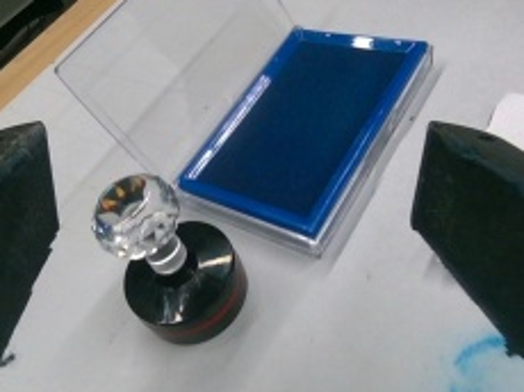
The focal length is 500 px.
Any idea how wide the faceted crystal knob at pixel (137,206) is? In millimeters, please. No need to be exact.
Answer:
Best guess: 30 mm.
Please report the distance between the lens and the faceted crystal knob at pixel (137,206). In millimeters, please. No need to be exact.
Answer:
Depth: 180 mm.
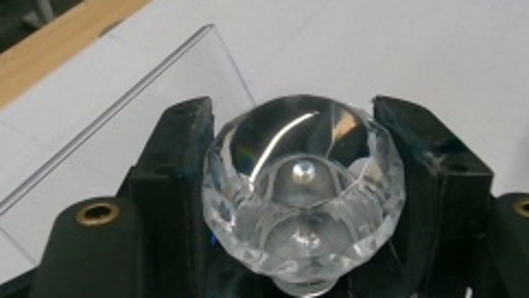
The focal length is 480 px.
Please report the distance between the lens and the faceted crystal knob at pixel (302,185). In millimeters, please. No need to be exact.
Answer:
Depth: 86 mm.
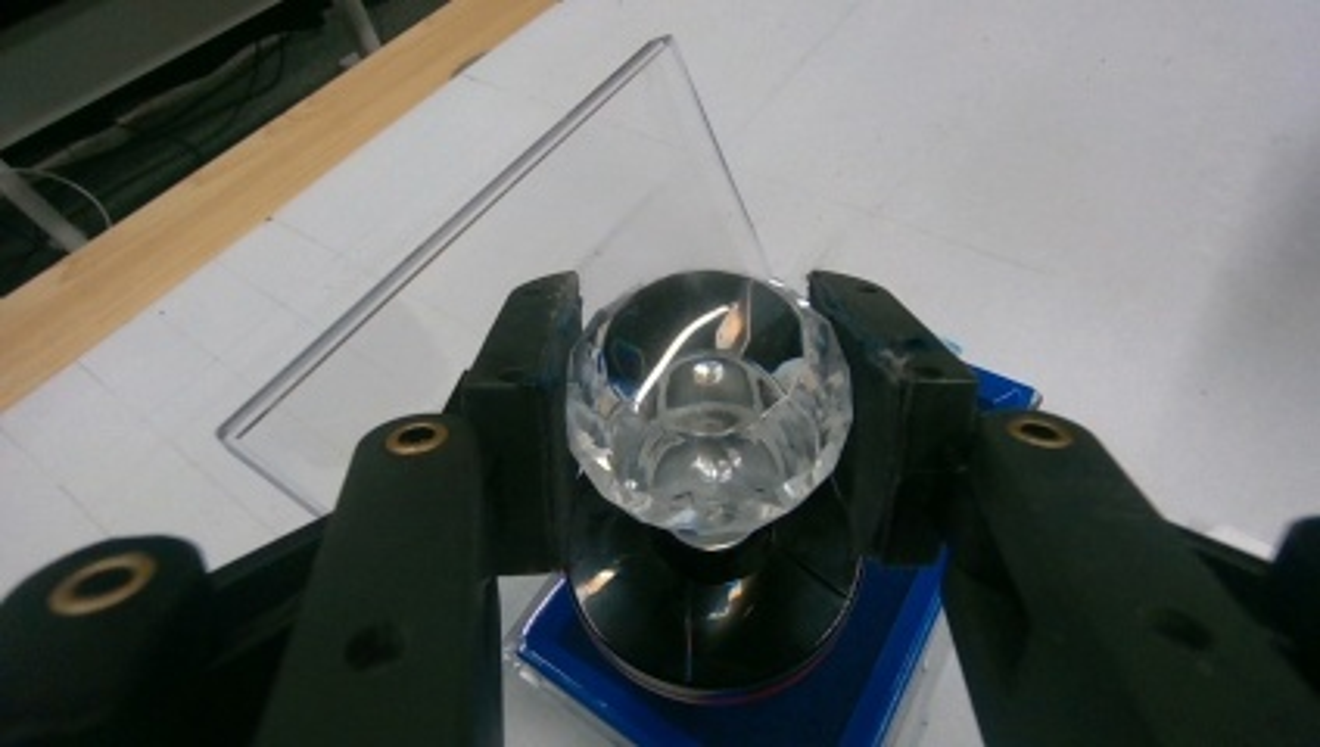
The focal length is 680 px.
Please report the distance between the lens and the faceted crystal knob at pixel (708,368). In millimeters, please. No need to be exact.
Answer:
Depth: 90 mm.
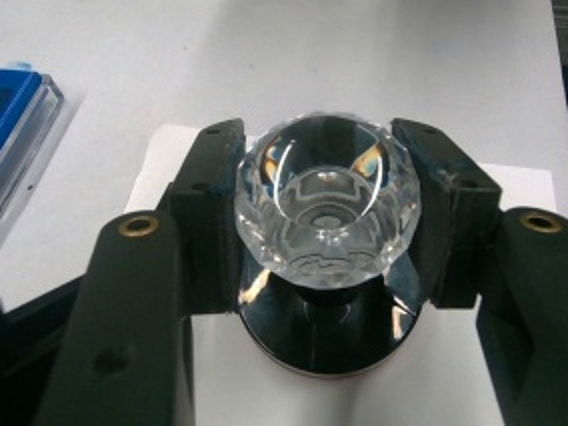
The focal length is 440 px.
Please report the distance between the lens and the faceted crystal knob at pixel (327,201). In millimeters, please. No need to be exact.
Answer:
Depth: 86 mm.
